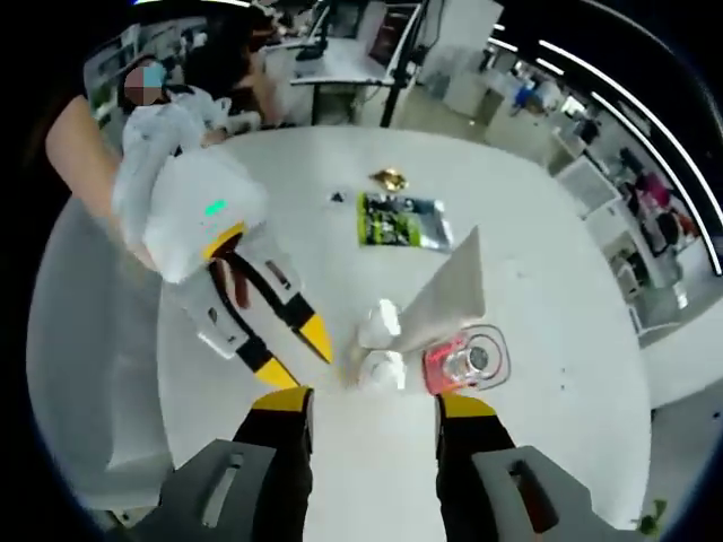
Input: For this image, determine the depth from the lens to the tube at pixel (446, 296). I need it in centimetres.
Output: 14.3
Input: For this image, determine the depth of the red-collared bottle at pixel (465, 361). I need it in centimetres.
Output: 12.8
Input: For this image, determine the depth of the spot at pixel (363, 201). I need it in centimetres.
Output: 38.4
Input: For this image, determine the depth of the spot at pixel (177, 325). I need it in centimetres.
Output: 22.5
